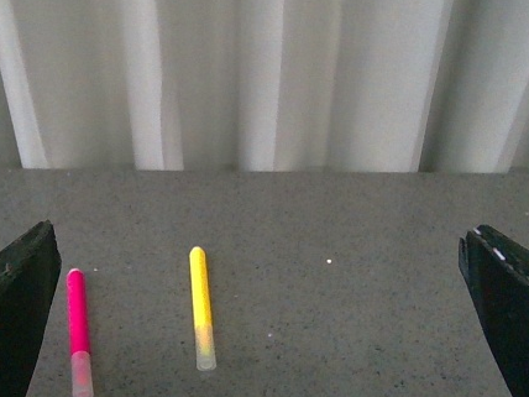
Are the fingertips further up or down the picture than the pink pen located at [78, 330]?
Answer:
In the picture, the fingertips appear further up.
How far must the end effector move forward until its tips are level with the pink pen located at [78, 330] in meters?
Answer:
0.201 meters in the pointing direction.
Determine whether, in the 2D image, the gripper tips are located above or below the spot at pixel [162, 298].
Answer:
In the 2D image, the gripper tips are above the spot at pixel [162, 298].
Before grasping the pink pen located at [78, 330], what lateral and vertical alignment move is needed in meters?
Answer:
That's 0.123 meters to the left and 0.291 meters down.
